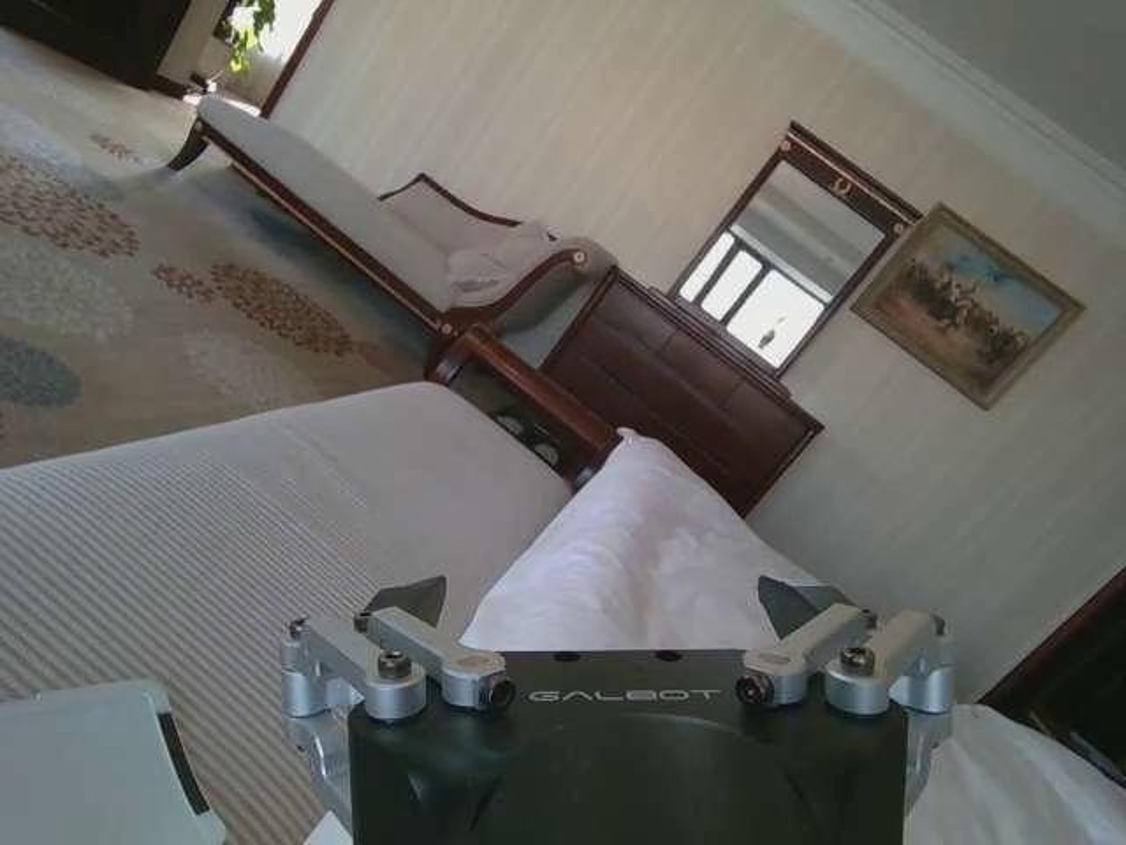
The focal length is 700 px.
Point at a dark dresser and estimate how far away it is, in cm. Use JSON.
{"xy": [636, 356], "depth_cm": 308.8}
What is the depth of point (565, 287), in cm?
324.6
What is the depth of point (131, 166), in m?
2.809
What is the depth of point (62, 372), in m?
1.503
